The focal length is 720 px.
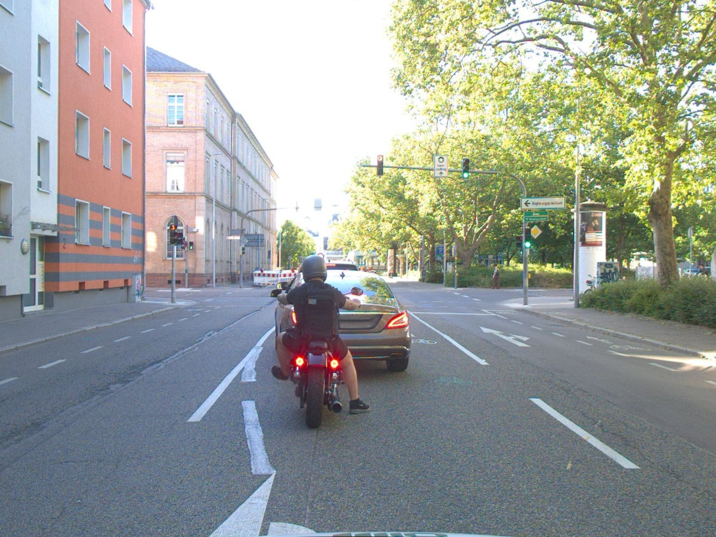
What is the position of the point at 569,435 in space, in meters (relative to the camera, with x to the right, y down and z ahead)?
(1.99, 1.49, 6.82)

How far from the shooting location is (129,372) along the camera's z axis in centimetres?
1084

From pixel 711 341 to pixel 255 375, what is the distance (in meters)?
10.1

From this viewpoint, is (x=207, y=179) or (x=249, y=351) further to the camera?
(x=207, y=179)

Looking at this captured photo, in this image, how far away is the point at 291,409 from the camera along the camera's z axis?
278 inches

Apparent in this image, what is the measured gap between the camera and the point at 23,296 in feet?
64.4

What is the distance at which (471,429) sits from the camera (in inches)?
275

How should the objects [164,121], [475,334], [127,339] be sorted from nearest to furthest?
[127,339] < [475,334] < [164,121]

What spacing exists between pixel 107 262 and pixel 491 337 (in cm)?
1583

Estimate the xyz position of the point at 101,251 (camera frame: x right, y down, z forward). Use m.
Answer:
(-9.12, -0.57, 25.65)

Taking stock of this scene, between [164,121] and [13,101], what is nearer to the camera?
[13,101]

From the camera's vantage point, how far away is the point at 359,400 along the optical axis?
762 centimetres

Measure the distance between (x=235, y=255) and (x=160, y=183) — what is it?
1356cm

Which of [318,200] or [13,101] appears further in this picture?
[318,200]

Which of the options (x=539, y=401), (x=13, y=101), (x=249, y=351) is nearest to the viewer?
(x=539, y=401)

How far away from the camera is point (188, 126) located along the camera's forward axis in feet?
158

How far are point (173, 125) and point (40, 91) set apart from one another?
123 feet

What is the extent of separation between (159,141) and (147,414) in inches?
1689

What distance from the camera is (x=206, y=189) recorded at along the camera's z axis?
162 ft

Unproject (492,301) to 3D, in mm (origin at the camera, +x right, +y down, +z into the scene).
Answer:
(6157, 1441, 33012)

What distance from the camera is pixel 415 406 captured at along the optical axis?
8002 millimetres

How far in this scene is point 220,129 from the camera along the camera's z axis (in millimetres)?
54781

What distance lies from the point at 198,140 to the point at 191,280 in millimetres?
8910
